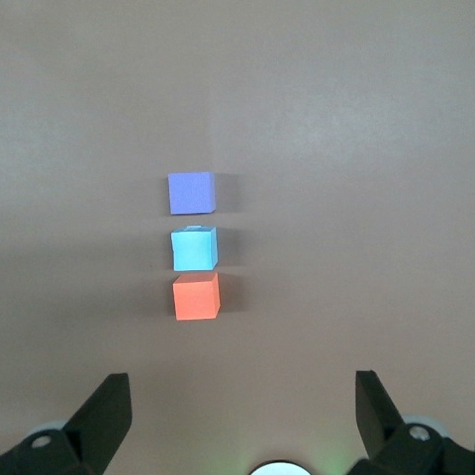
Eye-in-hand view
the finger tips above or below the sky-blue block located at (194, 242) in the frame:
below
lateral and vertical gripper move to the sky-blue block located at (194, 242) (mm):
left by 98, then up by 5
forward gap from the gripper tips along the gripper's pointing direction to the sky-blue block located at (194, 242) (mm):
423
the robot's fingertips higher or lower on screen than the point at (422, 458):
higher
